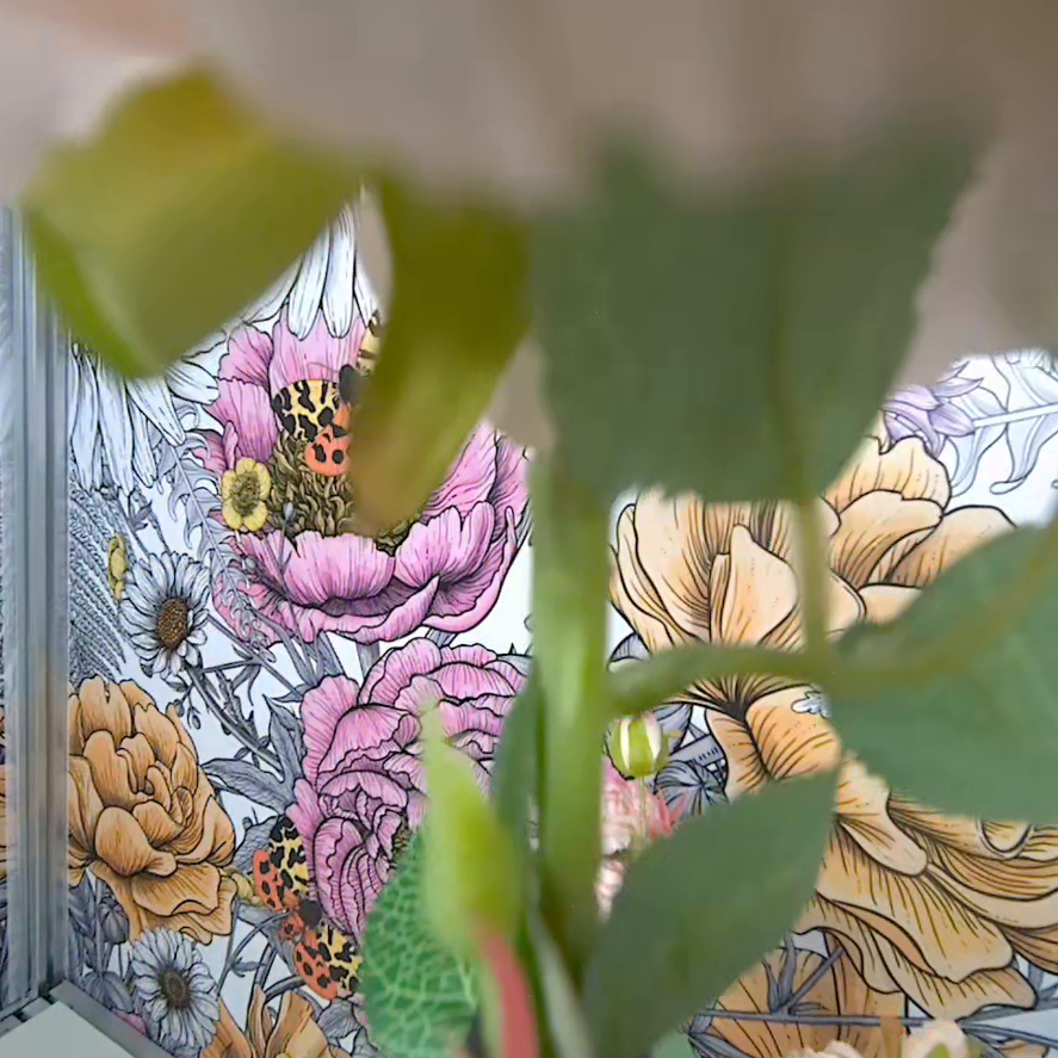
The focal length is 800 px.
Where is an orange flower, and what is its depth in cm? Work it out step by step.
Location: (155, 840)
Edge pixels: (150, 929), (153, 700)
Size in the image = √((153 - 150)² + (929 - 700)²) = 229 px
True size ≈ 21.7 cm
Distance = focal length × true size / size in the image = 800 × 21.7 / 229 = 75.8 cm
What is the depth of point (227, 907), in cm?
73.5
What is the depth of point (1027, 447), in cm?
42.4
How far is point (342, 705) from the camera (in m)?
0.65
